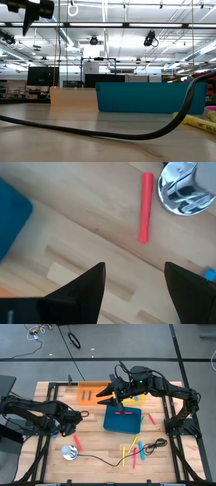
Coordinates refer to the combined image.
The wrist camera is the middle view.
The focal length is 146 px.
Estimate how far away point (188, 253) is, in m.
0.28
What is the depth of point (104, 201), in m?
0.27
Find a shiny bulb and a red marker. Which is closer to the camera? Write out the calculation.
Shiny bulb: at (189, 187), depth: about 22.8 cm
Red marker: at (146, 208), depth: about 25.4 cm
Comparison: 22.8 < 25.4
Closer: shiny bulb
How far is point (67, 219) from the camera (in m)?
0.28
